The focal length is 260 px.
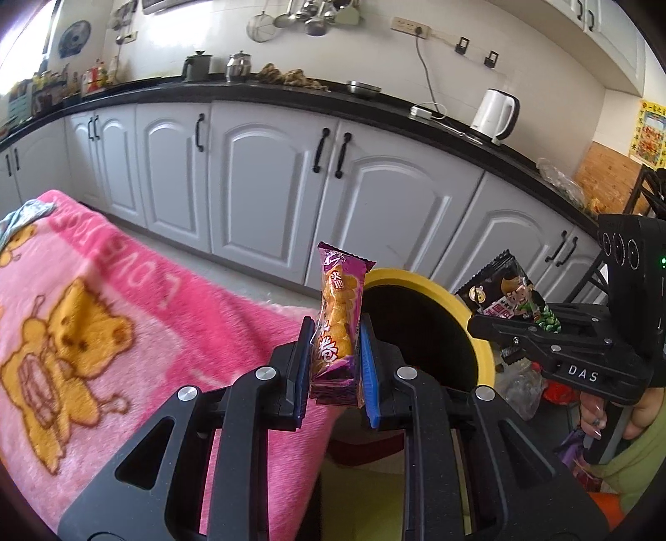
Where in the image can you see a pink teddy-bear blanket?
(104, 333)

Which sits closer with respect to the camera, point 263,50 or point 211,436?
point 211,436

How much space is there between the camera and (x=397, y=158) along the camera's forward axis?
1.948 ft

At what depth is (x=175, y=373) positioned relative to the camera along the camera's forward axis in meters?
0.18

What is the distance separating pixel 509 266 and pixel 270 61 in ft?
4.30

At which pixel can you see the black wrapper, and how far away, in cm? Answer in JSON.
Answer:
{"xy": [506, 294], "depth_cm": 14.1}

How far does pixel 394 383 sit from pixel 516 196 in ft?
2.36

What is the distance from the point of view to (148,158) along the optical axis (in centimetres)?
73.9

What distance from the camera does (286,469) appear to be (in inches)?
5.71

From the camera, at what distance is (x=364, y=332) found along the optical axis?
4.03 inches

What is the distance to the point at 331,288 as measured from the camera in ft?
0.38

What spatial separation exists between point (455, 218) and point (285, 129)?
521 millimetres

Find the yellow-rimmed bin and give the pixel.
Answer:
(462,308)

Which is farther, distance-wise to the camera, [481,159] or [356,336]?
[481,159]

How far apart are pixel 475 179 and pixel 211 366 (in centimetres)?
68.1

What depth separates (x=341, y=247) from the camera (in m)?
0.80

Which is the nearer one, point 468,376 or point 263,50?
point 468,376

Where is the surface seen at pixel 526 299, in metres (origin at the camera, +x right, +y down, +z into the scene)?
(0.127, 0.023, 0.132)

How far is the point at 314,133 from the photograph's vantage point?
0.60 metres

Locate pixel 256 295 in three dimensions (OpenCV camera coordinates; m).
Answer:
(-0.304, 0.121, 0.980)
